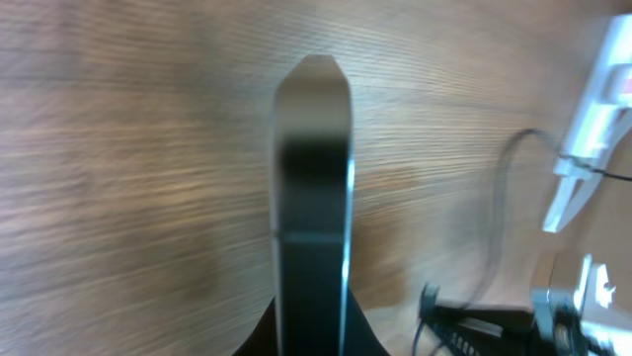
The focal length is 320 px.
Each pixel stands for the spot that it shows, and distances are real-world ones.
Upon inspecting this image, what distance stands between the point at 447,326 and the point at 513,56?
0.719ft

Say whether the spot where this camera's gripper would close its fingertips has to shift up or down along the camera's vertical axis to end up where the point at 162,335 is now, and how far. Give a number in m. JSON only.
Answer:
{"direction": "down", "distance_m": 0.035}

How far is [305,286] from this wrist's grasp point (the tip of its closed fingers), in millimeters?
42

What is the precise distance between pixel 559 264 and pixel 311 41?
190mm

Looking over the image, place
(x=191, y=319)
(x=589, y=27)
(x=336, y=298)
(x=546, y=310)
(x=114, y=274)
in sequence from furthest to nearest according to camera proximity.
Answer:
(x=589, y=27)
(x=546, y=310)
(x=191, y=319)
(x=114, y=274)
(x=336, y=298)

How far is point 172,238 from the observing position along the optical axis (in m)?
0.13

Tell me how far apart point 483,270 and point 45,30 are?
0.42 m

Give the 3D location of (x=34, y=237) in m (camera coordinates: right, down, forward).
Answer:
(-0.089, 0.018, 0.100)

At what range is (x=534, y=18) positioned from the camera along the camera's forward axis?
0.846ft

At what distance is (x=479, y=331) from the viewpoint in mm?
230

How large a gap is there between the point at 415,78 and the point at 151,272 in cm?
16.8

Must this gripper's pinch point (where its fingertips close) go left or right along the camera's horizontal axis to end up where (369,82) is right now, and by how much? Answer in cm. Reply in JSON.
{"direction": "right", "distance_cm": 2.9}

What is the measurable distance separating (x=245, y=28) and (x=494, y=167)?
0.878 feet

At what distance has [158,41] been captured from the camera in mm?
103

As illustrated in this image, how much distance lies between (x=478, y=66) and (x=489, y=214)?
166 mm

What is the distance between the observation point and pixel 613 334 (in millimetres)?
171

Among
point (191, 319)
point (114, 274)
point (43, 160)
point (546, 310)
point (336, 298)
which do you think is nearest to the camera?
point (336, 298)

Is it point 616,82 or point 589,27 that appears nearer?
point 589,27

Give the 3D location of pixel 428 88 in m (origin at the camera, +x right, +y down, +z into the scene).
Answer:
(0.069, -0.056, 0.198)

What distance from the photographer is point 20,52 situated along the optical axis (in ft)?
0.28

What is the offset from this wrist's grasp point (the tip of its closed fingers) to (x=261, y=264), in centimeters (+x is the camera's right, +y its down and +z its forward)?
(-2.7, 0.9, 6.5)

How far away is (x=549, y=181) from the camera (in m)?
0.43

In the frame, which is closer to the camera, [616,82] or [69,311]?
[69,311]

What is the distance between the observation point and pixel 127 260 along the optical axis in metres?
0.12

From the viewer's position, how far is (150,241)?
12.2cm

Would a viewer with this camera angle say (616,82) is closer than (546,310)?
No

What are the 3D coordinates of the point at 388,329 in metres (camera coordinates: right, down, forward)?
(0.062, 0.129, 0.272)
